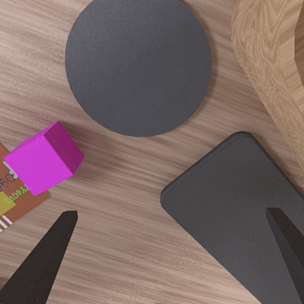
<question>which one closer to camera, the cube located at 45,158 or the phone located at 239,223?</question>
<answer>Between the phone located at 239,223 and the cube located at 45,158, the nearer to the camera turns out to be the cube.</answer>
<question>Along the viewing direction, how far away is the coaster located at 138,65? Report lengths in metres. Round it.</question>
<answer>In camera coordinates, the coaster located at 138,65 has a depth of 0.19 m.</answer>
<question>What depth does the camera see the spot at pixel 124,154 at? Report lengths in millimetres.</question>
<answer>From the lens, the spot at pixel 124,154 is about 218 mm away.</answer>
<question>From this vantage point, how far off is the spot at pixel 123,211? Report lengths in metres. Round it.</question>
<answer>The spot at pixel 123,211 appears at a camera distance of 0.23 m.</answer>
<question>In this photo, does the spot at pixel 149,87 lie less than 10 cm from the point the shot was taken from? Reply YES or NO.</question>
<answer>NO</answer>
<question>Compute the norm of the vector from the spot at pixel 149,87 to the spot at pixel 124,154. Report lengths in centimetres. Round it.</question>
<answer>The distance of the spot at pixel 149,87 from the spot at pixel 124,154 is about 5 cm.</answer>
